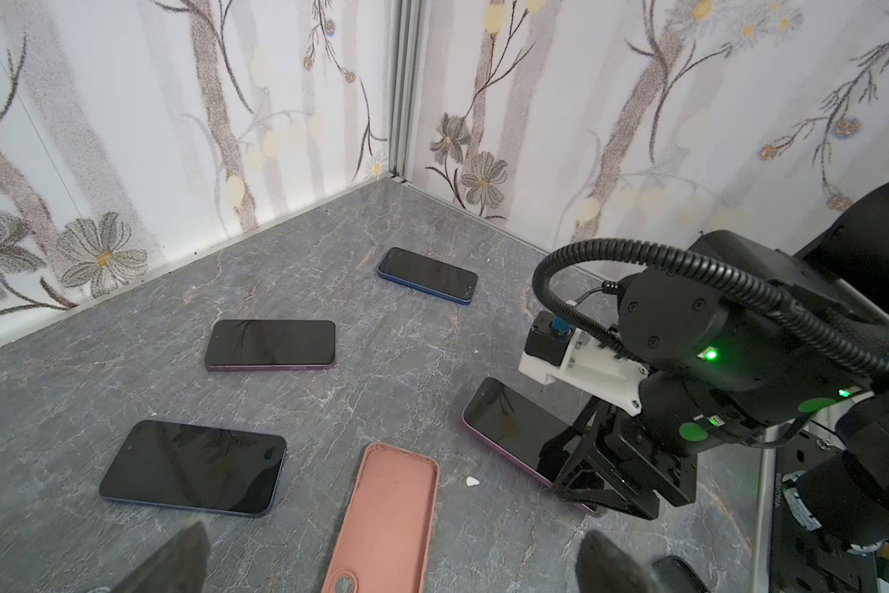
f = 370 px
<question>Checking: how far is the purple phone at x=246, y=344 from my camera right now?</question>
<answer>It's roughly 43.9 cm from the lens.</answer>
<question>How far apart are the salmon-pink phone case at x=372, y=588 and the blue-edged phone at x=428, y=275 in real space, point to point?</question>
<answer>38.8 cm or so.</answer>
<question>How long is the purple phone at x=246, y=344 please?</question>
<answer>14.6 cm, roughly.</answer>
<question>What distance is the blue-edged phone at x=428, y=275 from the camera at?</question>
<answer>About 56.4 cm.</answer>
